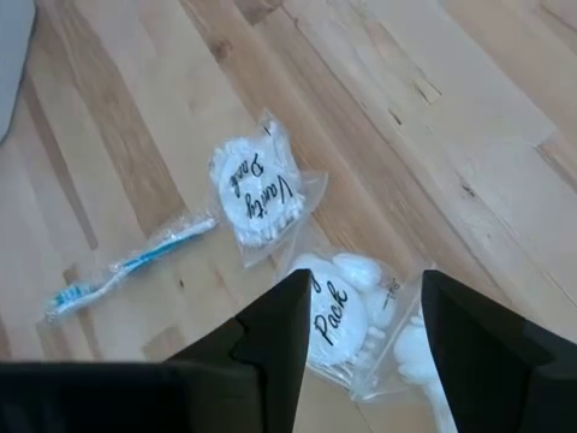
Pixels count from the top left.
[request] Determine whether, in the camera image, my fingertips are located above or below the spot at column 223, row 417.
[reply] The fingertips appear above the spot at column 223, row 417 in the camera image.
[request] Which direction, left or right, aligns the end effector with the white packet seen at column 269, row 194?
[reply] Left, as far as I can tell.
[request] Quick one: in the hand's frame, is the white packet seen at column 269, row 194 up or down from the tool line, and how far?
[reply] Go 1.0 in down.
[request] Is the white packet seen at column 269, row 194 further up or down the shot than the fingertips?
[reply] In the shot, the white packet seen at column 269, row 194 appears further up.
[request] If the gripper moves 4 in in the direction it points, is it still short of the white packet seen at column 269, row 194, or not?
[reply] Yes.
